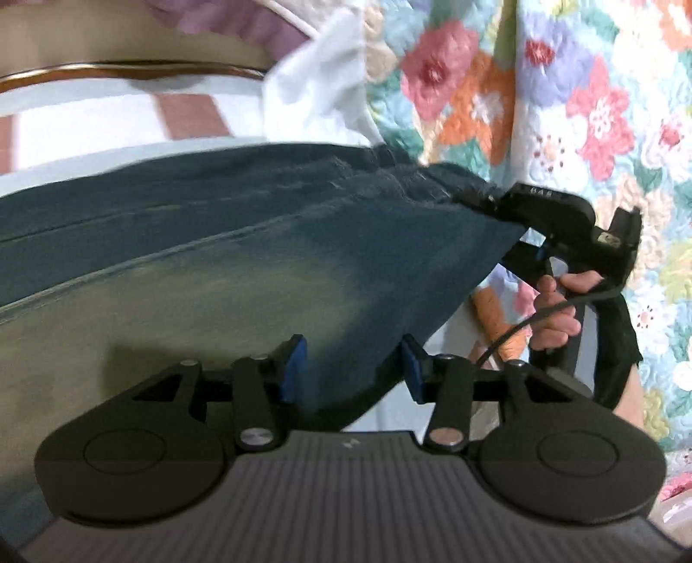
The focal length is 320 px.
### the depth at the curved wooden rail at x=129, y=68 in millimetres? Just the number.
202

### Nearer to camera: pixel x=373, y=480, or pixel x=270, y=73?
pixel x=373, y=480

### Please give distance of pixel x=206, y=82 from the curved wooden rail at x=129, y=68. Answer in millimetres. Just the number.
92

